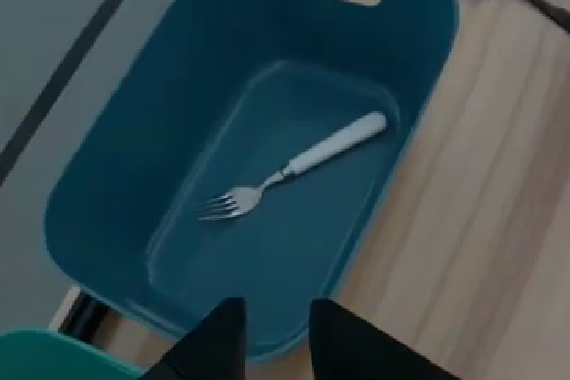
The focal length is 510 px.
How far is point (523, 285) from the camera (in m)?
0.350
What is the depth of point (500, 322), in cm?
34.5
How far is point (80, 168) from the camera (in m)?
0.328
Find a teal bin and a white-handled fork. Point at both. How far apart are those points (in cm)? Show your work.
Teal bin: pixel (270, 60), depth ~ 44.3 cm
White-handled fork: pixel (234, 203), depth ~ 41.3 cm
Gap across the image ~ 13.1 cm
Depth gap = 44.3 - 41.3 = 3.0 cm
Distance = sqrt(gap across the image**2 + depth gap**2) = sqrt(13.1**2 + 3.0**2) = 13.4 cm
